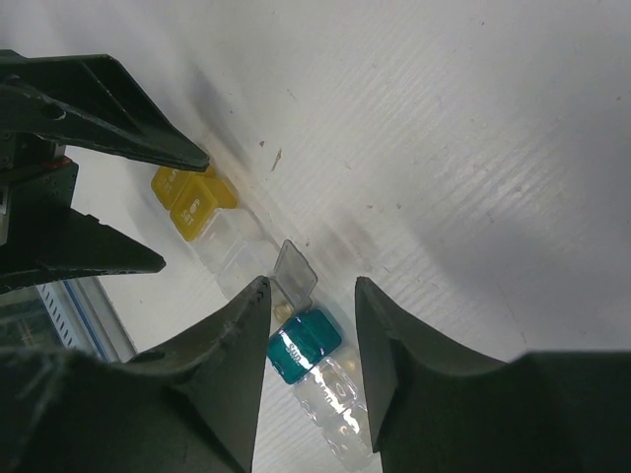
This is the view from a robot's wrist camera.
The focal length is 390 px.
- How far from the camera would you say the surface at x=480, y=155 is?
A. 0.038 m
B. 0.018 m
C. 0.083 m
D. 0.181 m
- D
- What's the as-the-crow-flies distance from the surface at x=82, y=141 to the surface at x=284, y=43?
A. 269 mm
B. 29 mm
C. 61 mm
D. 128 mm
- D
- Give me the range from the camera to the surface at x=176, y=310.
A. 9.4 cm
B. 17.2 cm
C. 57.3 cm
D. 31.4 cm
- D
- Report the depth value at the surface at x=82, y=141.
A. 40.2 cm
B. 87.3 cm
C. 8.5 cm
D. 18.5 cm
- D
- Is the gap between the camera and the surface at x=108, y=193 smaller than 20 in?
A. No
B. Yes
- B
